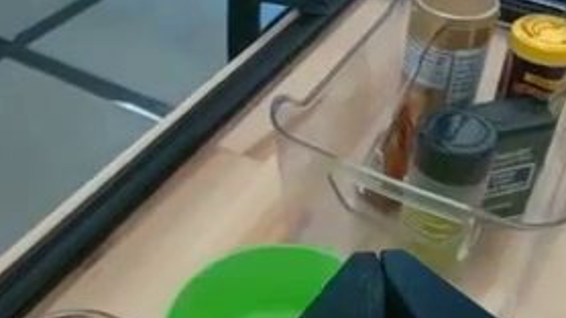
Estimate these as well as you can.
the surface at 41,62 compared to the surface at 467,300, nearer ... the surface at 467,300
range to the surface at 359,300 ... 8.4 centimeters
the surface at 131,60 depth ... 218.1 centimeters
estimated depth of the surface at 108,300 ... 39.6 centimeters
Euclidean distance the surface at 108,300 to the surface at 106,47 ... 196.2 centimeters
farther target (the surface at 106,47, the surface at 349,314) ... the surface at 106,47
